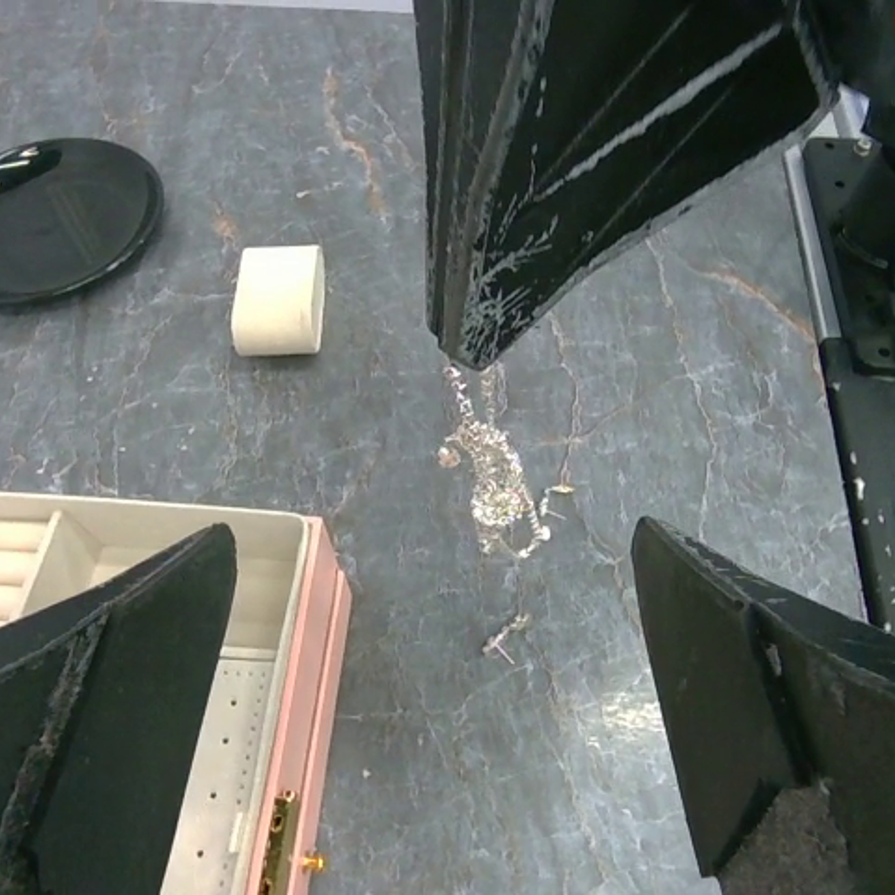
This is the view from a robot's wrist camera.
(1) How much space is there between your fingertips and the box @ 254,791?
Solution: My estimate: 0.128m.
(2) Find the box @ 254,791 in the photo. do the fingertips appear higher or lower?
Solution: In the photo, the fingertips appear higher than the box @ 254,791.
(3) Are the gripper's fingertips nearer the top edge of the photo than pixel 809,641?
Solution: Yes.
